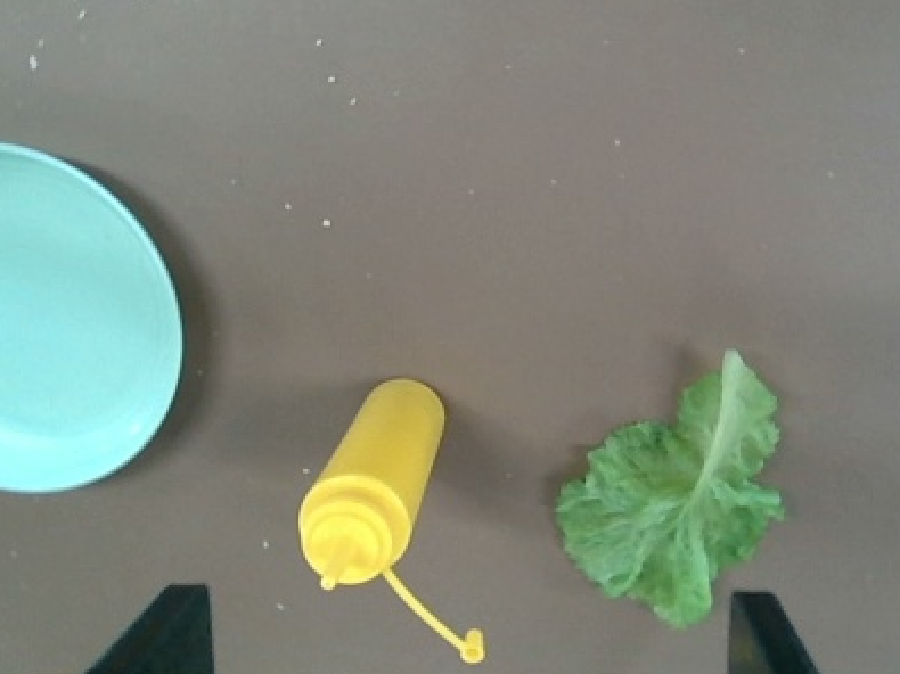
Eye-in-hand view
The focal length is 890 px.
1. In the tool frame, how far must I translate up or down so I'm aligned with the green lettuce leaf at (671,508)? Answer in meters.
down by 0.098
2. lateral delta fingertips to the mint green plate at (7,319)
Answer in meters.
left by 0.289
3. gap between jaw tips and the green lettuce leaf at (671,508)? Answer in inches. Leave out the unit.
13.4
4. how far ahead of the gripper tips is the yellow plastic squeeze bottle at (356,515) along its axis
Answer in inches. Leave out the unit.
7.4
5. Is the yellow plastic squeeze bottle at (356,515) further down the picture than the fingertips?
no
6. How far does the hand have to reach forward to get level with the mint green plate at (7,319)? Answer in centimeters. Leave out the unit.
34.2
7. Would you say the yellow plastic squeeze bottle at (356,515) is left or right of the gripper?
left
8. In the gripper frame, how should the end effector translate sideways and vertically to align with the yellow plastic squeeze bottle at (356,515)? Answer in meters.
left by 0.060 / down by 0.053
